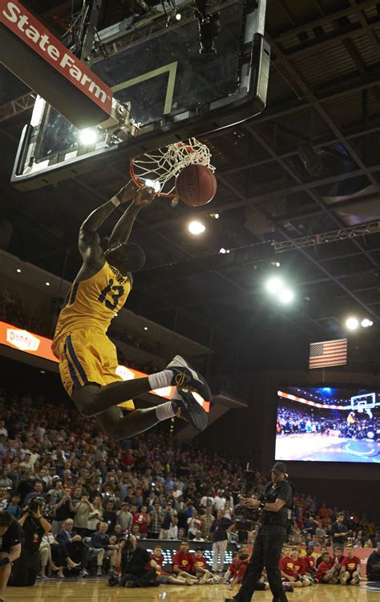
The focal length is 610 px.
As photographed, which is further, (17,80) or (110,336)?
(110,336)

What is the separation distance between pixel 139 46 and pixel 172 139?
3.51ft

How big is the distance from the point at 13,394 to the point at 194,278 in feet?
22.8

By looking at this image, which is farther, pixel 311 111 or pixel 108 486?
pixel 108 486

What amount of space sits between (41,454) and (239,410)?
13.8 m

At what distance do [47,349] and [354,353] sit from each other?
44.7 feet

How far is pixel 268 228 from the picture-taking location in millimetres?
14391

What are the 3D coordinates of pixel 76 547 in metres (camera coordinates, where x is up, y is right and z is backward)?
(-4.50, -2.07, -11.16)

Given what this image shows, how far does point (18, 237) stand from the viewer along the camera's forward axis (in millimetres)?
17812

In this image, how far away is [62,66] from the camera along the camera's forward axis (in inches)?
160

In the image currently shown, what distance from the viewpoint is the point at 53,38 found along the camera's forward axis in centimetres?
404

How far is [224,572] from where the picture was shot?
45.8 ft

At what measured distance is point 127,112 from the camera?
476cm

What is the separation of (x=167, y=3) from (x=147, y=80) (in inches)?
32.5

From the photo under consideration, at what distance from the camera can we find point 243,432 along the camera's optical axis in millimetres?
26172

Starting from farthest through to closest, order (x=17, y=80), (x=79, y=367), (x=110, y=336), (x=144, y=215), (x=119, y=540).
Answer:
(x=110, y=336) > (x=144, y=215) > (x=119, y=540) > (x=17, y=80) > (x=79, y=367)

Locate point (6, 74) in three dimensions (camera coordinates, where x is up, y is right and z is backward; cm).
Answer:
(367, -298, -991)

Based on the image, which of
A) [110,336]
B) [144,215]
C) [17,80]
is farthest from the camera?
[110,336]

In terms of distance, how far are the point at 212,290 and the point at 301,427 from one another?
8.03 m

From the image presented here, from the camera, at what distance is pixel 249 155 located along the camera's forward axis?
12.3 meters

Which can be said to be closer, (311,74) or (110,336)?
(311,74)

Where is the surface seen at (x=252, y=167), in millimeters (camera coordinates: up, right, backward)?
(2796, 1314, -12789)

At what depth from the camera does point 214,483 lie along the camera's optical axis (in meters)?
20.6
